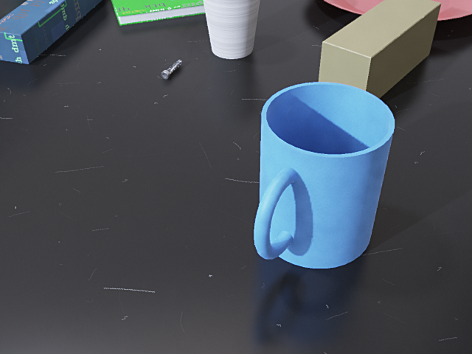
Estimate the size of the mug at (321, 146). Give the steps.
Real size ≈ 13.1 cm
Opposite edges: (297, 264), (335, 83)
Size in the image = √((335 − 297)² + (264 − 83)²) = 185 px
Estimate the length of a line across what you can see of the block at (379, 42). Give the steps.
Real size ≈ 7.8 cm
Opposite edges: (361, 16), (403, 76)
Size in the image = √((403 − 361)² + (76 − 16)²) = 73 px
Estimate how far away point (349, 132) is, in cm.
40.8
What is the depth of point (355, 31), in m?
0.54
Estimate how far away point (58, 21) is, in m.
0.66
